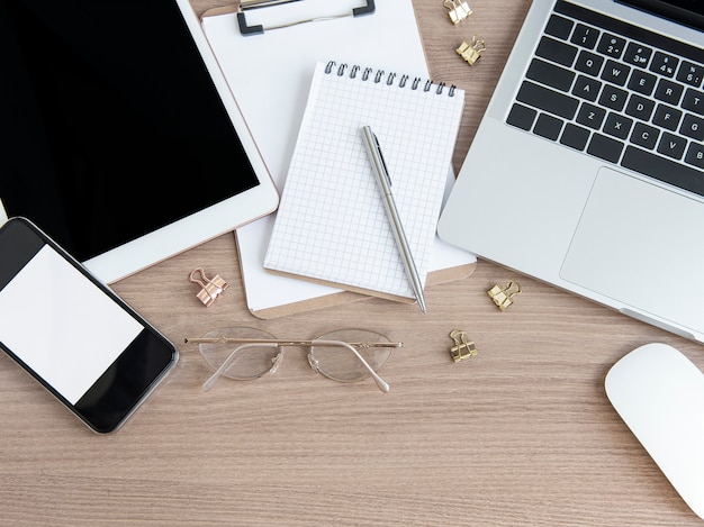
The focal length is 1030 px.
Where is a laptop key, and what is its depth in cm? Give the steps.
Pixel: (548, 100)
Edge pixels: (519, 90), (576, 110)
Size in pixels = sqrt((576 - 519)^2 + (110 - 90)^2) = 60 px
Physical size ≈ 3.9 cm
Distance = focal length * physical size / size in pixels = 1030 * 3.9 / 60 = 67.0 cm
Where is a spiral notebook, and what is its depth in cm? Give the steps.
Pixel: (348, 187)
Edge pixels: (330, 283), (399, 74)
Size in pixels = sqrt((399 - 330)^2 + (283 - 74)^2) = 220 px
Physical size ≈ 14.5 cm
Distance = focal length * physical size / size in pixels = 1030 * 14.5 / 220 = 67.9 cm
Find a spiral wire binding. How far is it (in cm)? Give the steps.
Pixel: (388, 78)
Edge pixels: (325, 66), (453, 90)
Size in pixels = sqrt((453 - 325)^2 + (90 - 66)^2) = 130 px
Physical size ≈ 8.6 cm
Distance = focal length * physical size / size in pixels = 1030 * 8.6 / 130 = 68.1 cm
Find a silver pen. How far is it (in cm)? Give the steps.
Pixel: (391, 211)
Edge pixels: (364, 126), (423, 310)
Size in pixels = sqrt((423 - 364)^2 + (310 - 126)^2) = 193 px
Physical size ≈ 12.5 cm
Distance = focal length * physical size / size in pixels = 1030 * 12.5 / 193 = 66.7 cm
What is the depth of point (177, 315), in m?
0.672
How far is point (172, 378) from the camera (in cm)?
66.5
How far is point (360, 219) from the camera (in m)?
0.673
